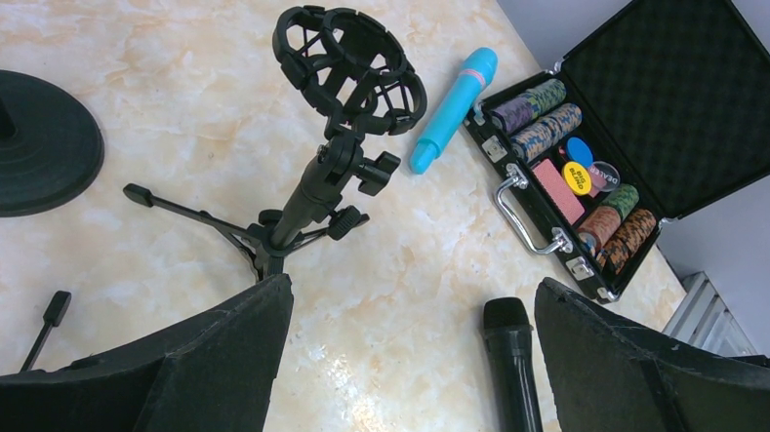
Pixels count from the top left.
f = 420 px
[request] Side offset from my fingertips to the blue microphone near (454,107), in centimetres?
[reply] Right by 5.3 centimetres
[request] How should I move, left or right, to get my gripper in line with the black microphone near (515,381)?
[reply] Right
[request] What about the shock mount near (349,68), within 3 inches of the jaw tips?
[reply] Nope
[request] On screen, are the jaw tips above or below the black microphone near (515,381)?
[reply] Above
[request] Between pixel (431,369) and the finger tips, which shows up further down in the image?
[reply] Pixel (431,369)
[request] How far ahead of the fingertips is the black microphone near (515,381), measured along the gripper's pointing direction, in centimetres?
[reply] About 6.9 centimetres
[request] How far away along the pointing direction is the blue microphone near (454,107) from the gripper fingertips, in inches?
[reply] About 14.1 inches
